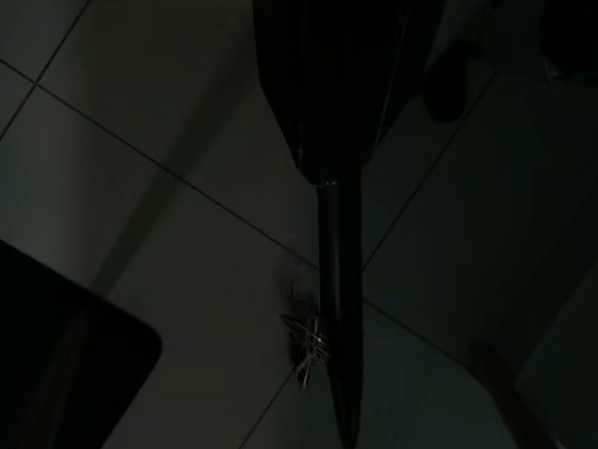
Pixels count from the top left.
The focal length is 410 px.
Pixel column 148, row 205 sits 675 millimetres from the camera.
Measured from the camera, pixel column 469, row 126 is 698 millimetres away.
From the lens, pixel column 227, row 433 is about 734 millimetres away.
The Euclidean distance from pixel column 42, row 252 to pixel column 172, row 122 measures 308 millimetres.
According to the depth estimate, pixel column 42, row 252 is 671 millimetres from the camera.
